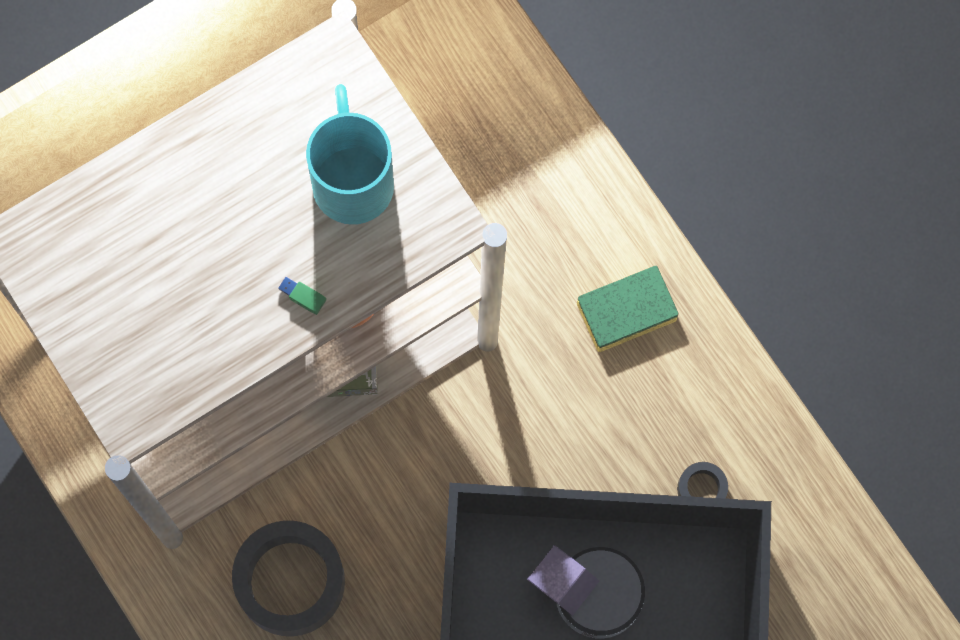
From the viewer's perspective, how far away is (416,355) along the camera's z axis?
2.29 metres

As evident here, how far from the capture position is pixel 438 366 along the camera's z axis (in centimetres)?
228.4

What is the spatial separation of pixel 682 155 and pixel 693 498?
106.9cm

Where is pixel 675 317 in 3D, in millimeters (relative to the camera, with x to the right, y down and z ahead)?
(194, -2, 2290)

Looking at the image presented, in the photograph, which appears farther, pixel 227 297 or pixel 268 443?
pixel 268 443

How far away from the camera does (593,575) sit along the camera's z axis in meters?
2.21

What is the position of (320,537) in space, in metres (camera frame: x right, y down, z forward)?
(-0.152, 0.208, 2.206)

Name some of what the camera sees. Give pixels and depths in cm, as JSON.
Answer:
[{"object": "USB stick", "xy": [303, 295], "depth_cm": 190.7}]

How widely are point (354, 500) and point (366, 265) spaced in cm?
40.8

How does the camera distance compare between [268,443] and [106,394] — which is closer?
[106,394]

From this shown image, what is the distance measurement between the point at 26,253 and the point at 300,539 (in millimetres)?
448

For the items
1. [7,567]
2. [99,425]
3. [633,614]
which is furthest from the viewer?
[7,567]

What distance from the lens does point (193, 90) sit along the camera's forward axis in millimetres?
2250

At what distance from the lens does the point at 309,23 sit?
2.28 m

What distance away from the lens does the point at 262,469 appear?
2257 mm

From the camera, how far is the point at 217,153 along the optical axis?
1.95 meters

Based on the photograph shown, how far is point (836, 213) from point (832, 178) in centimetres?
5.0

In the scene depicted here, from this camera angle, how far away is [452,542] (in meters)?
2.13
